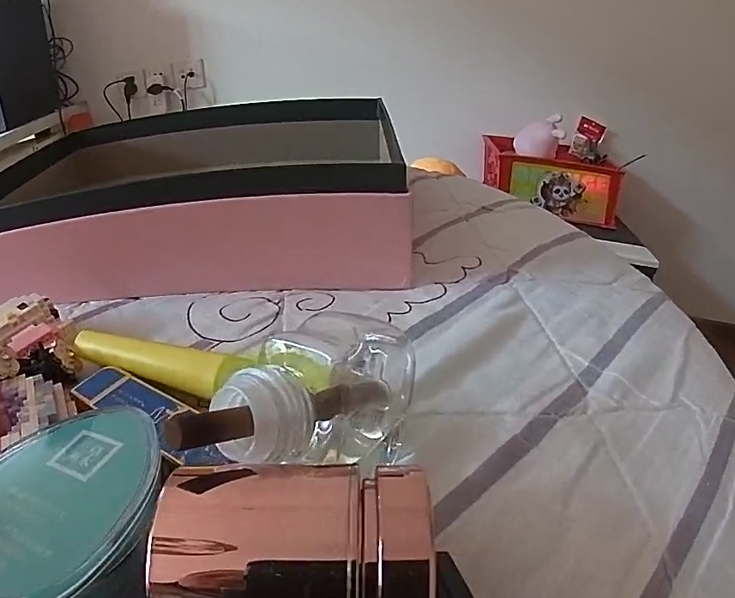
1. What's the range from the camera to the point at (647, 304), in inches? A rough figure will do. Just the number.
10
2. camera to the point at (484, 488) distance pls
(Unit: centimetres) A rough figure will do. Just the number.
14
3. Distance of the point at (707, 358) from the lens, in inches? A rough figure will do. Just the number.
8
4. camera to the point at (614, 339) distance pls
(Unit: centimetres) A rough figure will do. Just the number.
21
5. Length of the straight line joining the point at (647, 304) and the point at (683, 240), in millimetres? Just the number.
1512
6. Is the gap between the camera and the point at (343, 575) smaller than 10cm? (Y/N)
Y
